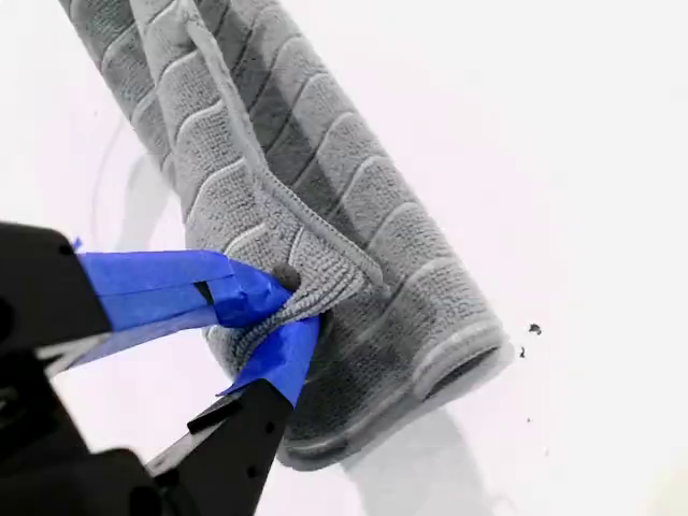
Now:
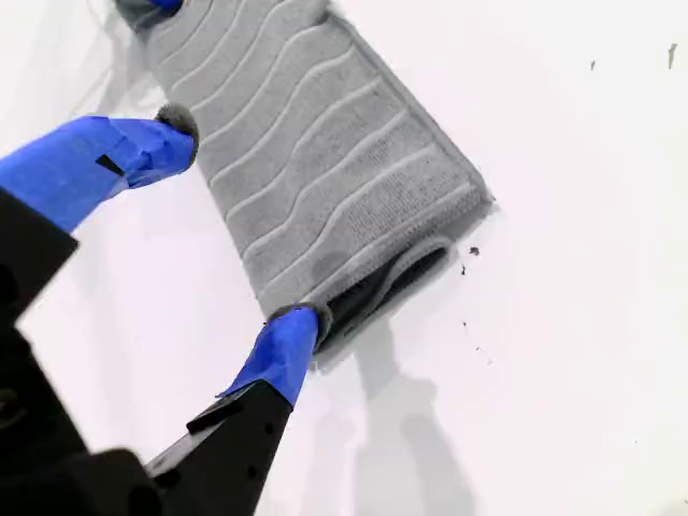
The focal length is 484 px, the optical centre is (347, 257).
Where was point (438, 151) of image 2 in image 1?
moved
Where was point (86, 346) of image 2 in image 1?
[86, 392]
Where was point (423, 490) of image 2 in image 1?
out of view
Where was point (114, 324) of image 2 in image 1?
[112, 368]
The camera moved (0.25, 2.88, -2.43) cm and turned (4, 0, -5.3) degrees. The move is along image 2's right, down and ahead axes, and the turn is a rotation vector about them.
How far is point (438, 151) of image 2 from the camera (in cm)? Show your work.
Match in image 1: it moved, so can't triangulate
Depth ≈ 18.0 cm
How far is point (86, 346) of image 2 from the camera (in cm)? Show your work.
Match in image 1: (86, 392)
Lens distortion: small
Corrected for the turn = (86, 392) rotated by (-4, 0, 5.3) degrees = (67, 404)
Disparity in y = 404 − 346 = 58 px
Pixels from centre = 404 − 257 = 147 px
Depth = (focal length × move down − pixels from centre × move ahead) / disparity = (484 × 2.88 − 147 × (-2.43)) / 58 = (1393.92 − (-357.21)) / 58 = 1751.13 / 58 = 30.2 cm
